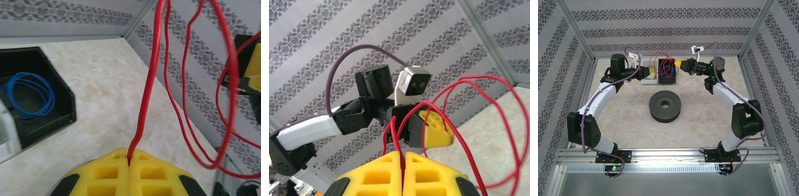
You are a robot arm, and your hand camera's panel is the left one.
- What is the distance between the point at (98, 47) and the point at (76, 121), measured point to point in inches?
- approx. 14.0 in
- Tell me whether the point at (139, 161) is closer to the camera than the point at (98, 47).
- yes
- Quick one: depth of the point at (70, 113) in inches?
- approx. 13.8 in
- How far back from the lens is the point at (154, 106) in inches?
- approx. 24.6 in
